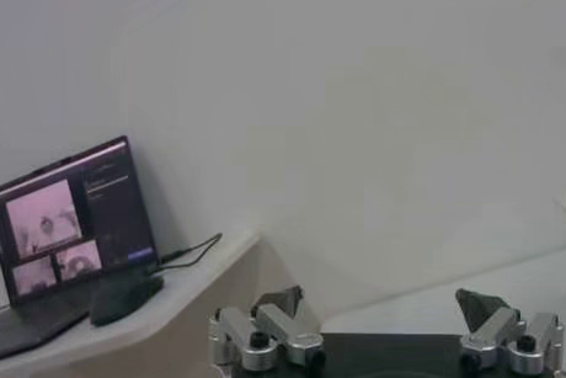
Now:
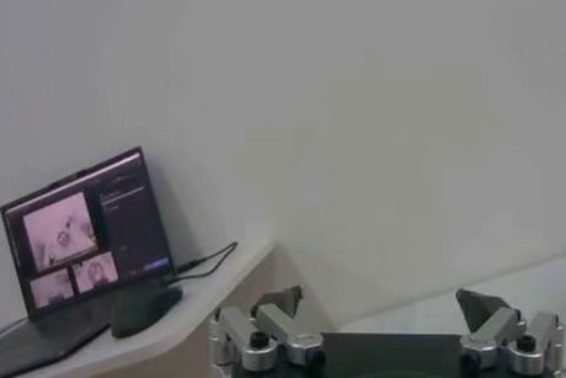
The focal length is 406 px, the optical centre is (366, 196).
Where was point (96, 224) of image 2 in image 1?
[80, 213]
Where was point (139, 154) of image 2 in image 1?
[125, 143]
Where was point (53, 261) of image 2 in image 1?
[36, 249]
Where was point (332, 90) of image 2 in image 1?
[321, 84]
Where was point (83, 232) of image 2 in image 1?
[66, 220]
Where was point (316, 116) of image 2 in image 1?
[304, 109]
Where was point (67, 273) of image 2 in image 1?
[49, 261]
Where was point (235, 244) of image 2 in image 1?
[220, 235]
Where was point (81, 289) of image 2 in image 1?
[64, 278]
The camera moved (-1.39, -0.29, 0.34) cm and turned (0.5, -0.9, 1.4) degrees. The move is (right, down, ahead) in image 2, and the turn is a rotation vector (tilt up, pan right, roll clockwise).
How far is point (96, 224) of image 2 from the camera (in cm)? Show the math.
Same point in image 1: (80, 213)
Lens distortion: small
With the camera's turn undone = (80, 213) rotated by (-0.5, 0.9, -1.4) degrees = (90, 223)
Parallax in x = 90 − 96 = -6 px, too small to triangulate
Estimated depth ≈ 77.0 cm
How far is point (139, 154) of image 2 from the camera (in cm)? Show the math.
Same point in image 1: (125, 143)
Lens distortion: small
With the camera's turn undone = (125, 143) rotated by (-0.5, 0.9, -1.4) degrees = (133, 153)
Parallax in x = 133 − 139 = -6 px, too small to triangulate
Estimated depth ≈ 74.2 cm
